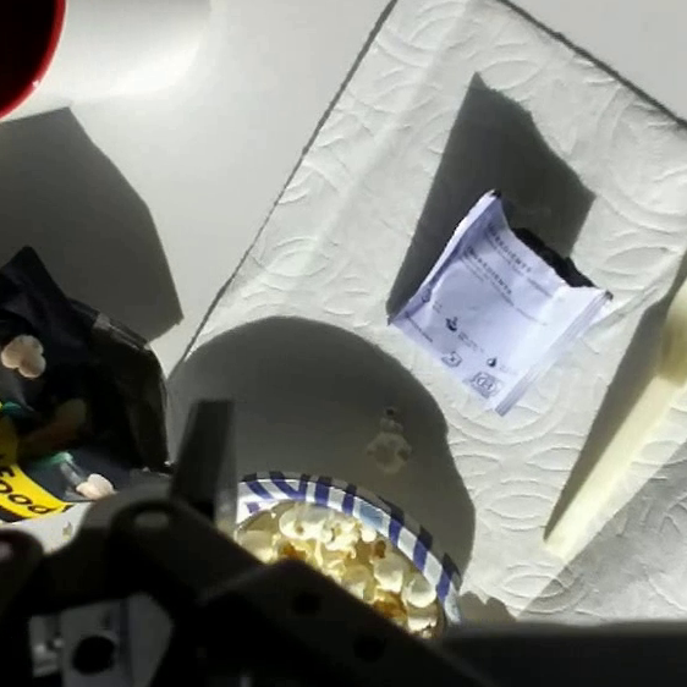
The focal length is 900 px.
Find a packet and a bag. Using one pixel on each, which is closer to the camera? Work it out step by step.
Packet: at (501, 303), depth: about 34.0 cm
Bag: at (11, 424), depth: about 40.0 cm
Comparison: 34.0 < 40.0
Closer: packet
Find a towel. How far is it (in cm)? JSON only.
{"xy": [368, 169], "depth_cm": 36.5}
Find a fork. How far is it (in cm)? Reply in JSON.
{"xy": [685, 358], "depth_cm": 34.0}
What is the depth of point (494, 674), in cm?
8.8
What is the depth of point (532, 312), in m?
0.334
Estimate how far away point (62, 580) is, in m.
0.112
